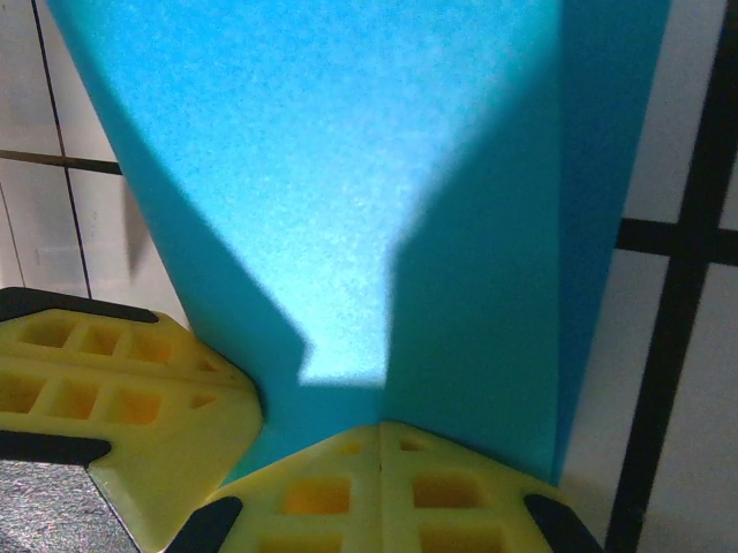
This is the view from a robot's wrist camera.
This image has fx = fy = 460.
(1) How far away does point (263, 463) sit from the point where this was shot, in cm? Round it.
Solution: 13 centimetres.
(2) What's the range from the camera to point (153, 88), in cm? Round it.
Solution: 9 centimetres.
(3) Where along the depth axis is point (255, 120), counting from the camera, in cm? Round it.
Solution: 8 centimetres.
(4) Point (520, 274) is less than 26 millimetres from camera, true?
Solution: No.
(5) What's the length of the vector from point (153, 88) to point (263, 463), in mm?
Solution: 99 millimetres.
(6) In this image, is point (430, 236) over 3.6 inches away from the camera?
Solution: No.
